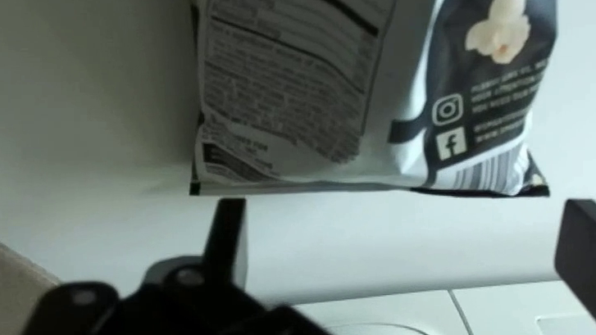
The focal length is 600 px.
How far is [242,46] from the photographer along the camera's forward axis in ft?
0.54

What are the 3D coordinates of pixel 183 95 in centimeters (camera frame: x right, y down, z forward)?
(-3.9, -2.4, 20.2)

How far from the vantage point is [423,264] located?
0.28m

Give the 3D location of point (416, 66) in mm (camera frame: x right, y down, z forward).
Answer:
(26, -23, 135)

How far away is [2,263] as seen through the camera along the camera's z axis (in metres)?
0.23

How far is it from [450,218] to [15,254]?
178mm

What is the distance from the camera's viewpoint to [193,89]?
20.1 centimetres

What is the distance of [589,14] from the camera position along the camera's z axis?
0.21 meters

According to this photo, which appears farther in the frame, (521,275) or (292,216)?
(521,275)

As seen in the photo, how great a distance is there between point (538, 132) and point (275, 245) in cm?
11.6

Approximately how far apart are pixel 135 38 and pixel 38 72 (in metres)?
0.03

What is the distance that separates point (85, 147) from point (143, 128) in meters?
0.02

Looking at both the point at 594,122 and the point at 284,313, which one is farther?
the point at 594,122

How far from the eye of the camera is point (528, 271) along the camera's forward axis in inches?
11.64

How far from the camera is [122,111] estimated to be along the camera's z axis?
0.20 m

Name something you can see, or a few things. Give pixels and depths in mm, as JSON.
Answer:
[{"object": "packet", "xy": [300, 24], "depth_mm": 151}]

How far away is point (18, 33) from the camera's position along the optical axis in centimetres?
17.9
